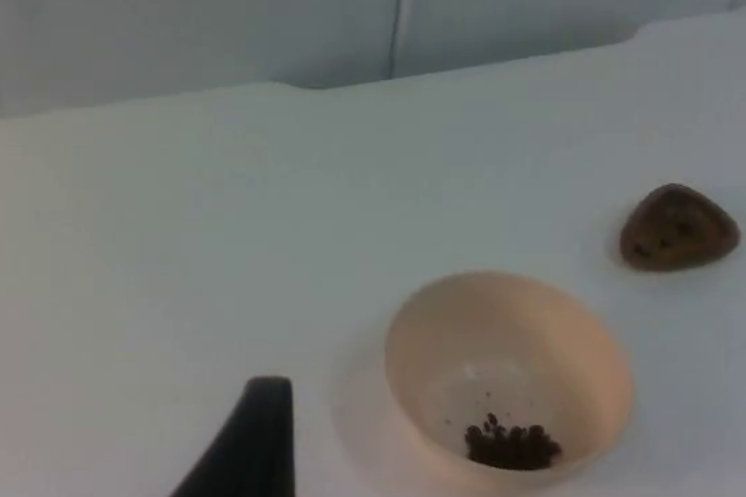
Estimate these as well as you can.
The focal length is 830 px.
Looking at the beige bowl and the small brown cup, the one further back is the small brown cup.
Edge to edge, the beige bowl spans 5.3 inches.
